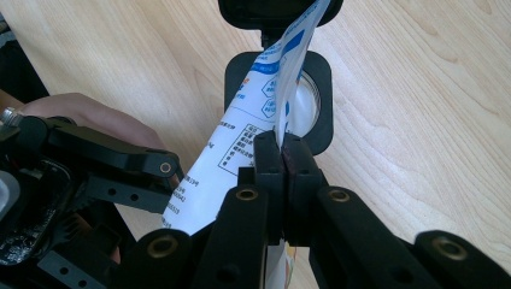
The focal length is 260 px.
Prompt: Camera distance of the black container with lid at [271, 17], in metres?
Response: 0.163

